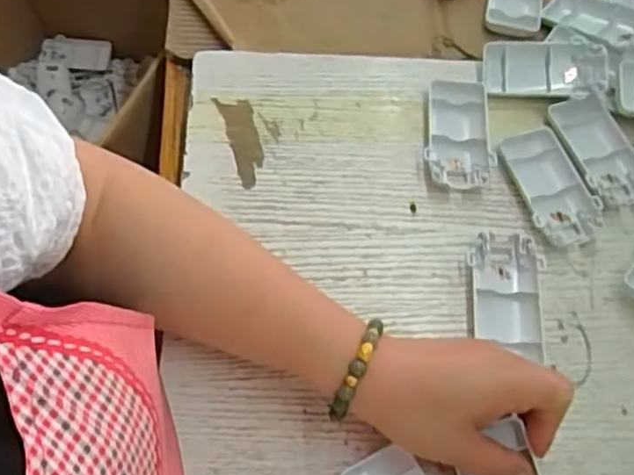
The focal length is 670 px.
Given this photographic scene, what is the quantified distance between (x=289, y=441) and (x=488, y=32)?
36.0 cm

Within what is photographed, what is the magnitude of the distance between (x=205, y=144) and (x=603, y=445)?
1.098 feet

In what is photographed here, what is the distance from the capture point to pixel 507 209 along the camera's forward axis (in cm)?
47.8

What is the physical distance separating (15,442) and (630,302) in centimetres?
38.1

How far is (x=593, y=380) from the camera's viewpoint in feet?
1.389

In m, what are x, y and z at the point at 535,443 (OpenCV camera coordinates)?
(0.122, 0.115, 0.373)

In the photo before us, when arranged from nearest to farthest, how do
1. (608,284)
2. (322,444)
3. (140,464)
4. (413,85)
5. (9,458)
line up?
(9,458) < (140,464) < (322,444) < (608,284) < (413,85)

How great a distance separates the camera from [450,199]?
0.478m

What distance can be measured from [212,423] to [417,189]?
0.212 m

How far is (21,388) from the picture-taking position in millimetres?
238

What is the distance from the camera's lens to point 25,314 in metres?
0.241

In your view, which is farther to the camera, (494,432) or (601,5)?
(601,5)

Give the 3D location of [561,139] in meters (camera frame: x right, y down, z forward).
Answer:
(0.182, -0.073, 0.488)

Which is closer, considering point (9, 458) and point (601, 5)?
point (9, 458)

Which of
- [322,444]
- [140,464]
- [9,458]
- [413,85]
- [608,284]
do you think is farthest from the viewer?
[413,85]

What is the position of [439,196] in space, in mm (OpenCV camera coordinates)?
(88, -30, 479)

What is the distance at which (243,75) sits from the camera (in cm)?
52.0

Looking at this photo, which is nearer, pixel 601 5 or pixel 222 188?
pixel 222 188

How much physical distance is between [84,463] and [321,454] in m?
0.183

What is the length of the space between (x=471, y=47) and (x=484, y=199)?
0.473 feet

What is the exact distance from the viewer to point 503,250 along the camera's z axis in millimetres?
460

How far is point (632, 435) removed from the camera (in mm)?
410

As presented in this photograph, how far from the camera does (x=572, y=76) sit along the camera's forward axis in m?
0.512
